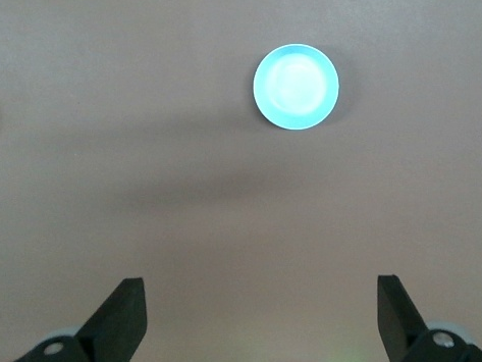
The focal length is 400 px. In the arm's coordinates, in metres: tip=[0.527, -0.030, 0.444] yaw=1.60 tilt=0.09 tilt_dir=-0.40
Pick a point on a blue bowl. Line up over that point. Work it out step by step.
Blue bowl: at (296, 87)
Spot straight below the gripper: (288, 123)
Offset right in the image: about 0.011 m
Offset up in the image: about 0.051 m
Image right, in the arm's axes = (cos(yaw), sin(yaw)) = (cos(1.60), sin(1.60)) = (-0.029, 1.000)
Image up, in the arm's axes = (-sin(yaw), cos(yaw)) = (-1.000, -0.029)
Move = offset right * image right + offset up * image up = 0.011 * (-0.029, 1.000) + 0.051 * (-1.000, -0.029) = (-0.051, 0.010) m
Goal = tip + move = (0.527, -0.030) + (-0.051, 0.010) = (0.476, -0.020) m
Length of the move = sqrt((-0.051)^2 + 0.010^2) = 0.052 m
Lined up to begin with (within 0.02 m)? 0.052 >= 0.02, so no
